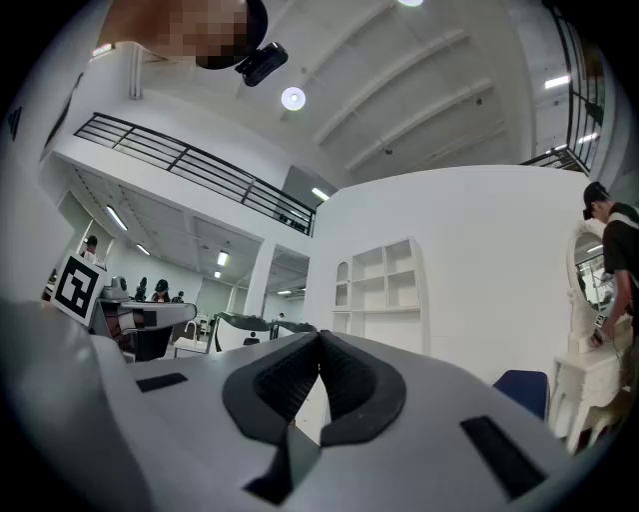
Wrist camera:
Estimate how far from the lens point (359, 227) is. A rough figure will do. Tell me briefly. About 215 centimetres from the camera.
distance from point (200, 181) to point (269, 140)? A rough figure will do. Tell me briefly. Best guess: 216 centimetres.
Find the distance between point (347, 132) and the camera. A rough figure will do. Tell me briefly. Roughly 387 centimetres from the viewpoint.
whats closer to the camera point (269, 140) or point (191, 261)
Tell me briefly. Closer: point (269, 140)
